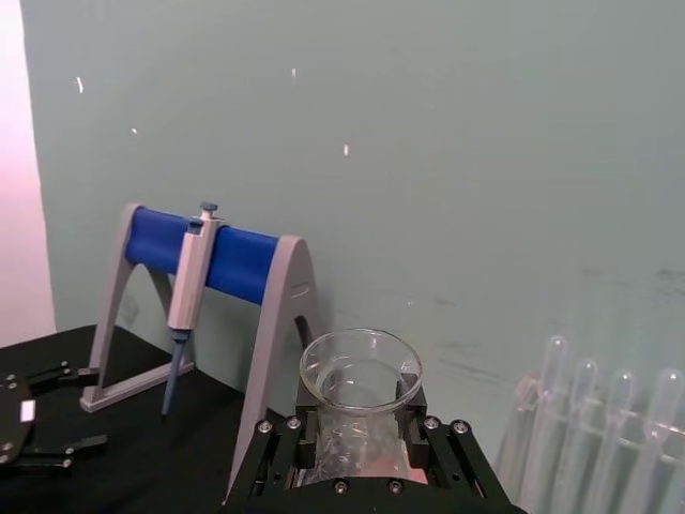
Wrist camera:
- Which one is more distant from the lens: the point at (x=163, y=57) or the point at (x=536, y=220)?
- the point at (x=163, y=57)
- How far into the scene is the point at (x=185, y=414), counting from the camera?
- 56.3 centimeters
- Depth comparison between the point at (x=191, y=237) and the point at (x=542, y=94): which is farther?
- the point at (x=191, y=237)
